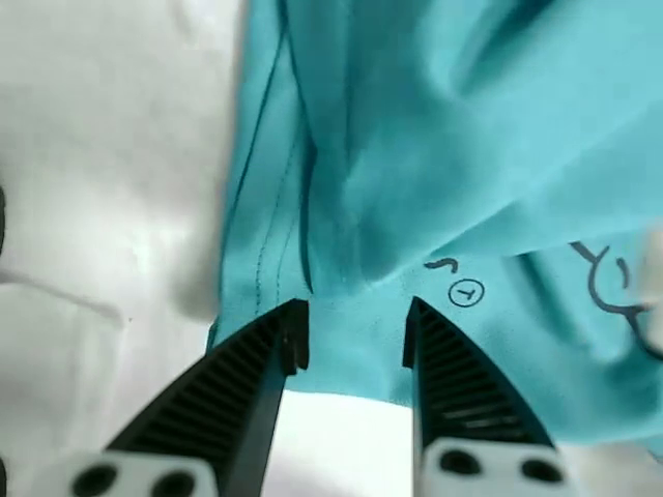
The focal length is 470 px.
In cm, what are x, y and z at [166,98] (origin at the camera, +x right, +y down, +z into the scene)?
(-4.0, -3.8, 12.4)

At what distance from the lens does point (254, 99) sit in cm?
12.4

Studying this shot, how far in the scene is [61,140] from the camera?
0.129 m

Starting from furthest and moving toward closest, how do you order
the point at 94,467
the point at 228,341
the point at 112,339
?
1. the point at 112,339
2. the point at 228,341
3. the point at 94,467

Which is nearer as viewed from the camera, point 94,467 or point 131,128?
point 94,467

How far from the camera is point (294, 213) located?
0.135 m

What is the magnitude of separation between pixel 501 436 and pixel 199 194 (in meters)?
0.098

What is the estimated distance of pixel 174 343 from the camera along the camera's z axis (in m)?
0.162

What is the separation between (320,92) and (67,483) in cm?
10.0

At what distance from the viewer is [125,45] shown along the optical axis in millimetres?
118

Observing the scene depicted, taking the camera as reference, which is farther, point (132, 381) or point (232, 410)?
point (132, 381)

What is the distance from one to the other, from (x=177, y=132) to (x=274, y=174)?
1.11 inches

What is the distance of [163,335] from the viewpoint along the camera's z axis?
0.161m

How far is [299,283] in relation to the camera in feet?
0.468

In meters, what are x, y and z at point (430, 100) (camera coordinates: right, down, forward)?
(0.027, -0.035, 0.118)

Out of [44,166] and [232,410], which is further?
[44,166]

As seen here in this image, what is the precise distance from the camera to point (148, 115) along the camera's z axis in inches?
4.96

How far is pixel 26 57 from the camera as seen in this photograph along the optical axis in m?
0.119

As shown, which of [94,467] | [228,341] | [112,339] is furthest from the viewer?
[112,339]

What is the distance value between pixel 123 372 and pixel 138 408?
0.019 metres

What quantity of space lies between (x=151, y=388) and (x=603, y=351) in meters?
0.162

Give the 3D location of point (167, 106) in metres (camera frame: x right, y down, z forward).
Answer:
(-0.040, -0.036, 0.125)

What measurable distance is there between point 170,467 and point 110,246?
88 millimetres
